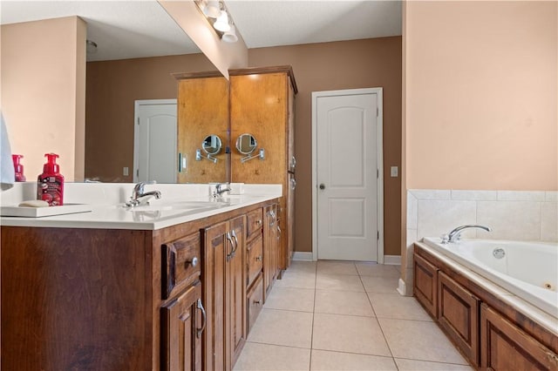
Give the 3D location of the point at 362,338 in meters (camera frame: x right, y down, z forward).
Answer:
(0.47, 0.86, 1.51)

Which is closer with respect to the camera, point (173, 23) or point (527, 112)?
point (173, 23)

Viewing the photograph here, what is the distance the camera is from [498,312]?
1.10 metres

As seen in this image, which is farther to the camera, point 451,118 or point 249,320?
point 451,118

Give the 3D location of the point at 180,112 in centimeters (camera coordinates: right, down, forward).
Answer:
(-63, -46, 170)

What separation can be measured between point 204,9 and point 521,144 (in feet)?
8.86

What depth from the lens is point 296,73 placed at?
10.3 ft

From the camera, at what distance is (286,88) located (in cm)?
259

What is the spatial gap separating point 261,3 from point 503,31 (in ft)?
6.57

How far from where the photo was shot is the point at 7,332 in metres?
0.65

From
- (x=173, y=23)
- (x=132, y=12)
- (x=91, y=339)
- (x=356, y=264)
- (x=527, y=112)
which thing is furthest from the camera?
(x=356, y=264)

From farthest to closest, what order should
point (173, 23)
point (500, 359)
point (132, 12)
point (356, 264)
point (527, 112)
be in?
1. point (356, 264)
2. point (527, 112)
3. point (173, 23)
4. point (132, 12)
5. point (500, 359)

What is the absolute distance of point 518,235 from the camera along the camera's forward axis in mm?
2021

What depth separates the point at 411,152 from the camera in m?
2.14

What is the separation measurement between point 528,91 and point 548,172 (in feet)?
2.10

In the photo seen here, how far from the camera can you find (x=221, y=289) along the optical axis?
100 cm

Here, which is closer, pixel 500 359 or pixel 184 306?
pixel 184 306

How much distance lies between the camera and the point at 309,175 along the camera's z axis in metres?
3.12

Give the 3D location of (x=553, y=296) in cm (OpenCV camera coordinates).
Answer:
(98, 40, 96)

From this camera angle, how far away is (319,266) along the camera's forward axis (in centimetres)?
286

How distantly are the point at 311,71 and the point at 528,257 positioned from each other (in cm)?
259

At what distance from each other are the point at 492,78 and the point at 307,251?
232 centimetres

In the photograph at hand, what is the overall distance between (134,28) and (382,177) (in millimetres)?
2578
